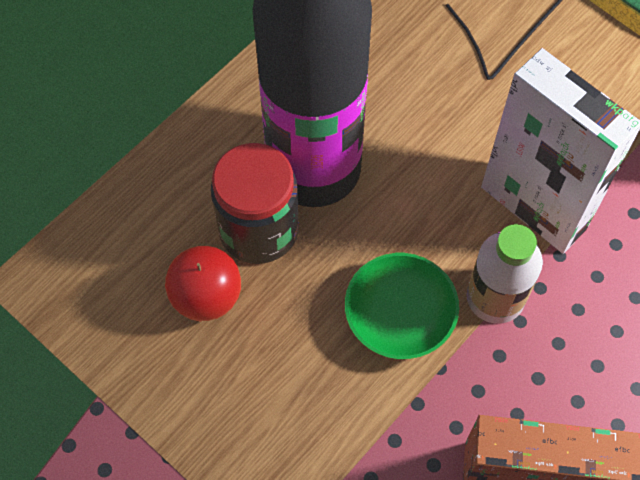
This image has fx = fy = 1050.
Input: Work out how far the box located at (x=556, y=149) is from the bottle located at (x=504, y=274). I need it in mm.
Output: 107 millimeters
Input: In this photo, does the jar located at (x=255, y=203) lie less than 2000 millimeters from the point the shot was taken from?
Output: Yes
Input: So how far away from us is the bottle located at (x=504, y=274) in this picture? I need it in mm.
Output: 839 millimeters
Input: Is point (x=546, y=30) nearer the camera than point (x=501, y=355) is?
Output: No
Input: When you look at this photo, can you tell me which of the two, point (x=513, y=442) or point (x=296, y=315), is positioned farther away from the camera that took it?
Output: Point (x=296, y=315)
Input: How far away from the viewer does the bowl located at (x=401, y=305) sit? I need it in mm.
Output: 919 millimeters
Input: In this picture, how far from the camera is the box located at (x=556, y=149)? I need it in mm.
Output: 834 millimeters
